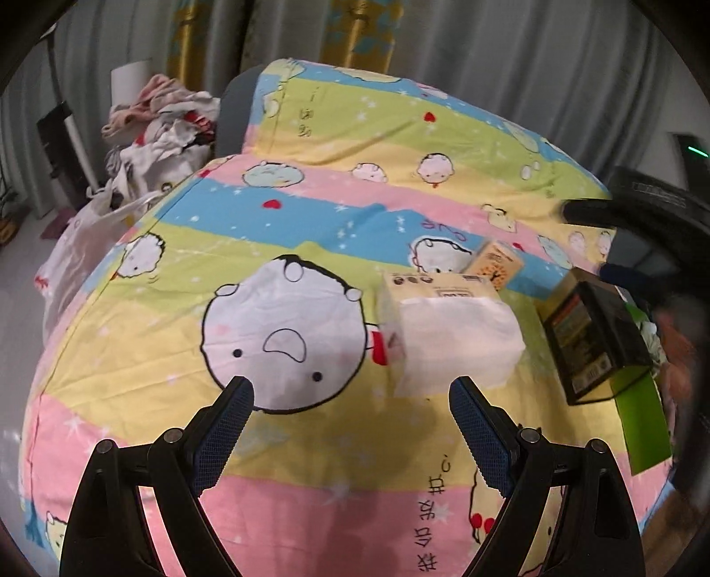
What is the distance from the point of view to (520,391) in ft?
0.748

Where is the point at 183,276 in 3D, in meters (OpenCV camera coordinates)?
(-0.167, -0.027, 0.234)

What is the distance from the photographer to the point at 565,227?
502 millimetres

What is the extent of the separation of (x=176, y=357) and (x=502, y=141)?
656 millimetres

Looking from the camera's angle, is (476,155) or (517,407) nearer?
(517,407)

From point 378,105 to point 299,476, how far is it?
56.2cm

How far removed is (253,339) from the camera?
21.6 cm

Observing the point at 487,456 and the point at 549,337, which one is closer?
the point at 487,456

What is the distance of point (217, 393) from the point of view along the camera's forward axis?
0.586 feet

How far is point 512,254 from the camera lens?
9.96 inches

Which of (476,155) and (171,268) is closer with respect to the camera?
(171,268)

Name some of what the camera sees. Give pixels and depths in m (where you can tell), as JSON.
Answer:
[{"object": "black-and-gold box", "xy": [589, 338]}, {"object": "small orange-printed carton", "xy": [498, 263], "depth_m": 0.262}, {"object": "tissue pack", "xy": [448, 338], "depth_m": 0.194}, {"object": "cartoon-print bedsheet", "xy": [310, 213], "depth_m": 0.344}]

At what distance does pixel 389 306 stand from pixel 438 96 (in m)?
0.522

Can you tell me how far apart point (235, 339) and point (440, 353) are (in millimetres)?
162

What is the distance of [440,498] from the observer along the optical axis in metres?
0.158

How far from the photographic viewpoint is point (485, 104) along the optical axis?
0.681 m

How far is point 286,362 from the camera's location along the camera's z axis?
0.692 ft

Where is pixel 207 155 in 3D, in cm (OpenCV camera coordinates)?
(-31.2, -32.1, 46.9)
